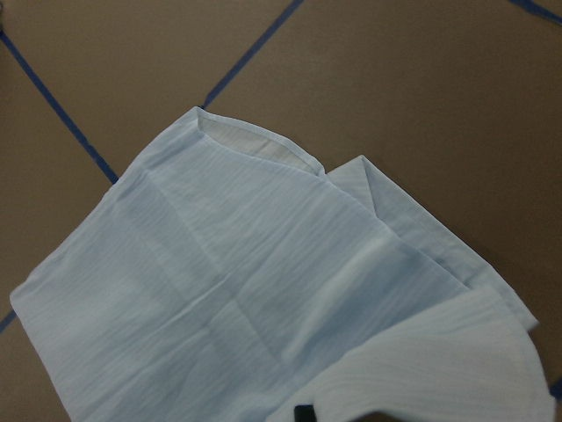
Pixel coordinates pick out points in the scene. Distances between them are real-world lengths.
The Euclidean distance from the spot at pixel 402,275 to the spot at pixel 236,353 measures 162 mm.
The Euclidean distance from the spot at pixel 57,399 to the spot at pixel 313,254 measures 308 mm.
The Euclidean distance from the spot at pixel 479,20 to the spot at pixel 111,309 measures 448 mm.
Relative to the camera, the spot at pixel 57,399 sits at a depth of 417 mm.
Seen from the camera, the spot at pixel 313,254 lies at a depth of 365 mm.
